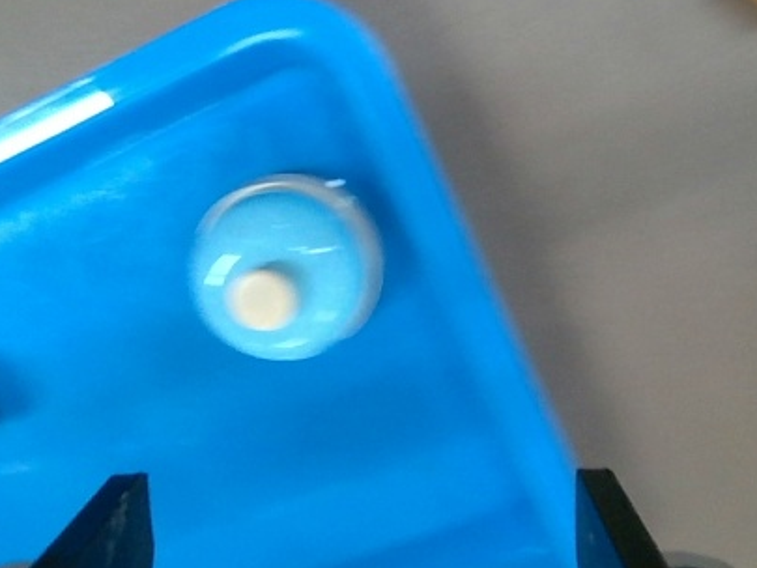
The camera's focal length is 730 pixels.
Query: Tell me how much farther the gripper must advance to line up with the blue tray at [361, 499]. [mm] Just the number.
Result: 125
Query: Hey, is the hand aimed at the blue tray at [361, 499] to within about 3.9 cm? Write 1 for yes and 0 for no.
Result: 0
